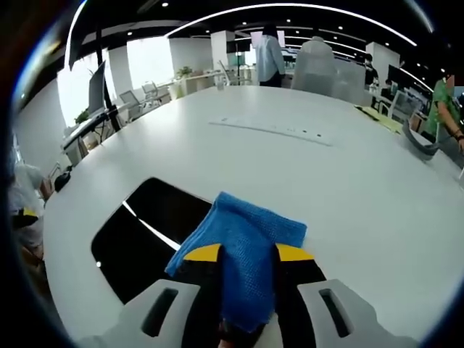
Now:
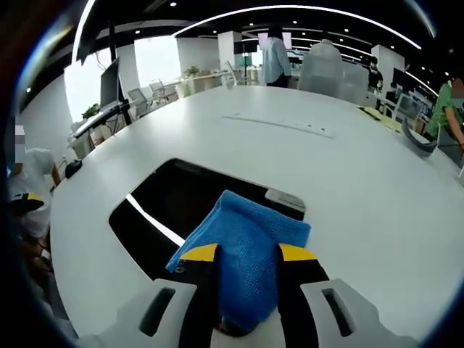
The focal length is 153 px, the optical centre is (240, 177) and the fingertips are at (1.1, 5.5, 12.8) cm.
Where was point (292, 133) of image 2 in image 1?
[286, 140]
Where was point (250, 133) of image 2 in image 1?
[240, 142]
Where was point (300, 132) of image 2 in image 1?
[295, 139]
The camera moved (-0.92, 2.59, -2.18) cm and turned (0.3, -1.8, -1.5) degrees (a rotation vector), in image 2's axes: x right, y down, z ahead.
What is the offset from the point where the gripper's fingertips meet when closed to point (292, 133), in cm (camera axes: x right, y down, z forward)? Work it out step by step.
In image 1: (286, 140)
Lens distortion: small
Without the rotation = (286, 140) rotated by (-0.3, 1.8, 1.5) degrees = (292, 142)
Shift in y = 142 - 133 = 9 px, too small to triangulate
Depth by eye ≈ 30.9 cm
Right of the camera ≈ 11.3 cm
Down from the camera ≈ -9.6 cm
Offset = (right, down, depth) - fingertips = (11.3, -9.6, 30.9) - (1.1, 5.5, 12.8) = (10.2, -15.1, 18.1) cm
Between the fingers? no
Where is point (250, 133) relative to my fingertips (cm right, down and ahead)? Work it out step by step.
In image 1: (240, 142)
Lens distortion: small
Without the rotation = (240, 142) rotated by (-0.3, 1.8, 1.5) degrees = (246, 143)
Shift in y = 143 - 133 = 10 px
Pixels from centre = 143 - 177 = -34 px
Depth = (focal length · move down - pixels from centre · move ahead) / shift = (153 · 2.59 - (-34) · (-2.18)) / 10 = (396.27 - 74.12) / 10 = 322.15 / 10 = 32.2 cm
Right of the camera = (x - centre x) · depth / focal length = (250 - 240) · 32.2 / 153 = 2.1 cm
Down from the camera = (y - centre y) · depth / focal length = (133 - 177) · 32.2 / 153 = -9.3 cm
Offset = (right, down, depth) - fingertips = (2.1, -9.3, 32.2) - (1.1, 5.5, 12.8) = (1.0, -14.8, 19.4) cm
Between the fingers? no
